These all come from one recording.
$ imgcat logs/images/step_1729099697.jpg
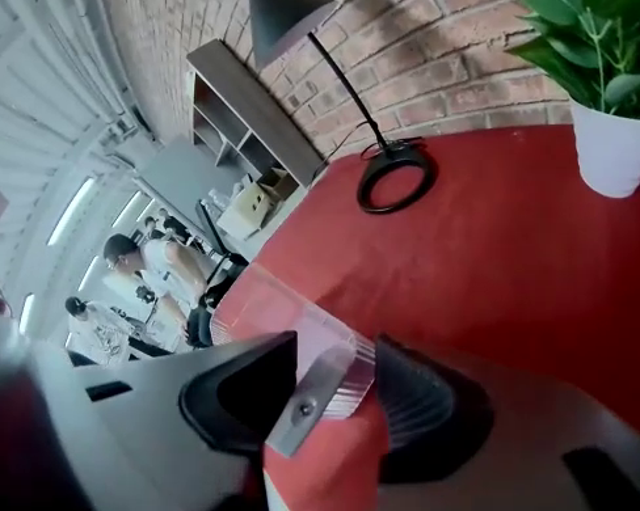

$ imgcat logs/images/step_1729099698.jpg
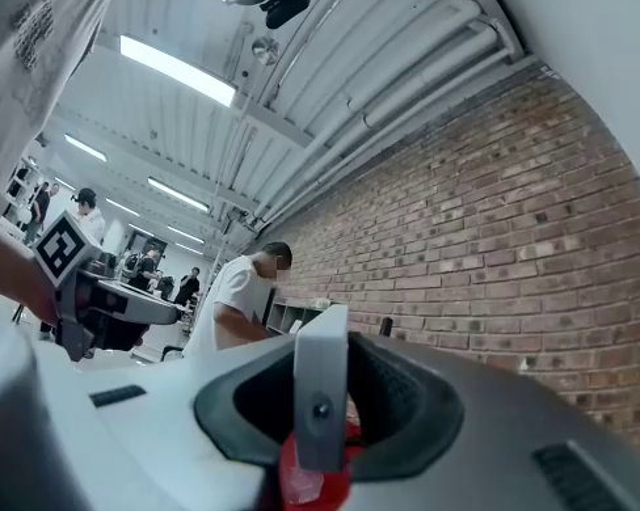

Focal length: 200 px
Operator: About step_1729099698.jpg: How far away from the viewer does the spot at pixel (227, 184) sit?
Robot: ~321.9 centimetres
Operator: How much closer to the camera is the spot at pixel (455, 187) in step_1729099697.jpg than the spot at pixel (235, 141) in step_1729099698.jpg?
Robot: 197.9 centimetres
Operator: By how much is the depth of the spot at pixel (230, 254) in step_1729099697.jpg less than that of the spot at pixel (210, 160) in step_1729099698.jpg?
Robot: 150.5 centimetres
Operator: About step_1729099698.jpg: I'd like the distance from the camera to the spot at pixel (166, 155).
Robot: ~267.9 centimetres
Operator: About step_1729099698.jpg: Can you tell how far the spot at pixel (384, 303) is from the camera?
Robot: ~96.2 centimetres
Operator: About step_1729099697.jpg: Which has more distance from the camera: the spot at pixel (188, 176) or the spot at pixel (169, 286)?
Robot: the spot at pixel (188, 176)
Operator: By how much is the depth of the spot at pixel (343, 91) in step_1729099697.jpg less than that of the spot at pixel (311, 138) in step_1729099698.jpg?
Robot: 149.8 centimetres
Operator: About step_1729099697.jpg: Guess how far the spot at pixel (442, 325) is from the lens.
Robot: ~16.8 centimetres
